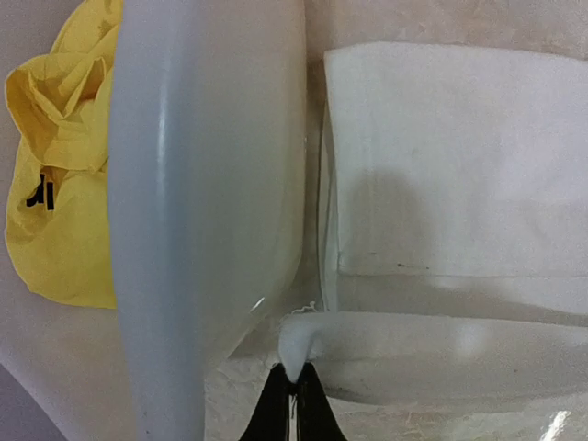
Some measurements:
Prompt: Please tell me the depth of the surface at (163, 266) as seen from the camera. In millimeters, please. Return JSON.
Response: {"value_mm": 80}

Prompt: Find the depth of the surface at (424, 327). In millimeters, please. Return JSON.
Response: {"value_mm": 159}

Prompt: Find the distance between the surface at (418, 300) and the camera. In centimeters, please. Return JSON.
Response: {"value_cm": 17.0}

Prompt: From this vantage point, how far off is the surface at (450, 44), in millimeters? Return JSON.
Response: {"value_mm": 146}

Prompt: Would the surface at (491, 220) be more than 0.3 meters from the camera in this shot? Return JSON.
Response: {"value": false}

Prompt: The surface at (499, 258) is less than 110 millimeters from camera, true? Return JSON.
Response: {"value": false}

